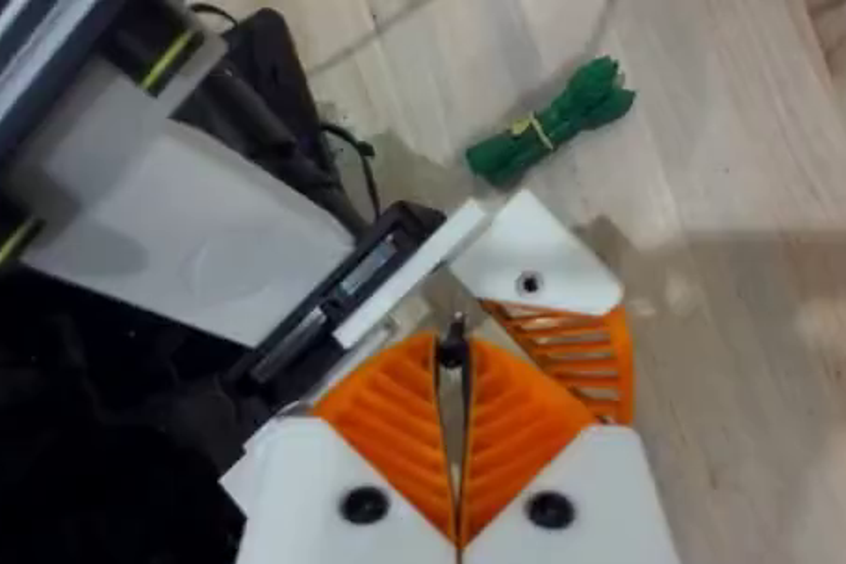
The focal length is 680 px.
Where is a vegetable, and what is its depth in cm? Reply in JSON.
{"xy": [550, 121], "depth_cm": 38.5}
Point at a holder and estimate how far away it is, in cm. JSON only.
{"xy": [535, 269], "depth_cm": 24.0}
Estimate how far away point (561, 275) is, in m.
0.24
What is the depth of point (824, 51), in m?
0.35
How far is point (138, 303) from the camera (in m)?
0.21
